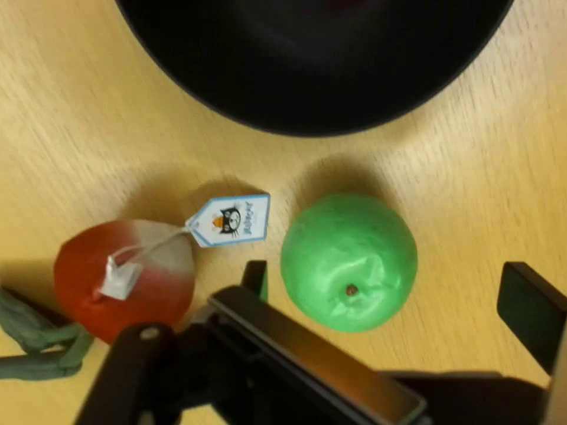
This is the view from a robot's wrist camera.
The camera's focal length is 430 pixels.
> What's the camera depth reading for the apple at <350, 249>?
0.222 m.
> How much jaw opening does the apple at <350, 249> require?
0.074 m.
